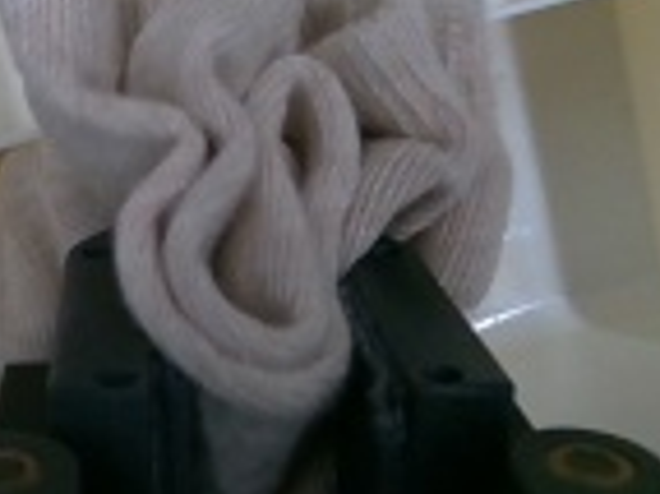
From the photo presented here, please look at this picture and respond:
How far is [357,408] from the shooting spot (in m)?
0.081

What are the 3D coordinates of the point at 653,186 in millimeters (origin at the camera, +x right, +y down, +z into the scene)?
(52, -10, 179)

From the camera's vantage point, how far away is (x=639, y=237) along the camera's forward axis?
181 mm

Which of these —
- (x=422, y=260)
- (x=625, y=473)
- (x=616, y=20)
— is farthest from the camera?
(x=616, y=20)

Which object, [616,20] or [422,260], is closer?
[422,260]

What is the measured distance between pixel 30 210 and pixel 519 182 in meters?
0.100

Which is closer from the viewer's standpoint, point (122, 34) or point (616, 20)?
point (122, 34)

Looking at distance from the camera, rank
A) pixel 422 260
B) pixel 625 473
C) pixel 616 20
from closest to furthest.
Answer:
pixel 625 473 → pixel 422 260 → pixel 616 20

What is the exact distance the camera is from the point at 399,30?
0.307ft

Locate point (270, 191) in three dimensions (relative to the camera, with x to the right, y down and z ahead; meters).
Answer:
(-0.005, -0.005, 0.086)

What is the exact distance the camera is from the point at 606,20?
0.173 meters

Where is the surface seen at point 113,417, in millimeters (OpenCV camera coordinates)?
(-16, 12, 72)

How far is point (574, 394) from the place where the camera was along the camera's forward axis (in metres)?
0.160

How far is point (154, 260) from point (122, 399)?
1.4 cm

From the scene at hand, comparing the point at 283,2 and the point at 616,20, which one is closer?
the point at 283,2

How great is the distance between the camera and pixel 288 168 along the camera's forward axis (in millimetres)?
89

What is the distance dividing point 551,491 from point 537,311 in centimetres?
11.2

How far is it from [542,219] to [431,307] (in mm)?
94

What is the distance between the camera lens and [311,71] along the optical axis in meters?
0.091

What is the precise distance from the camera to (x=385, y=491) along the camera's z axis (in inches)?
3.00

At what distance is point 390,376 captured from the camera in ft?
0.259
